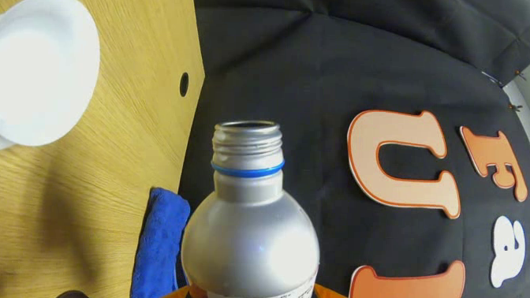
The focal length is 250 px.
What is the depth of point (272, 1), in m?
0.592
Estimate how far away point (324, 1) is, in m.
0.580
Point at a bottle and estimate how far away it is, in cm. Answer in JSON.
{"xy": [248, 248], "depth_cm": 8.9}
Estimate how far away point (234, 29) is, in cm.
63.5
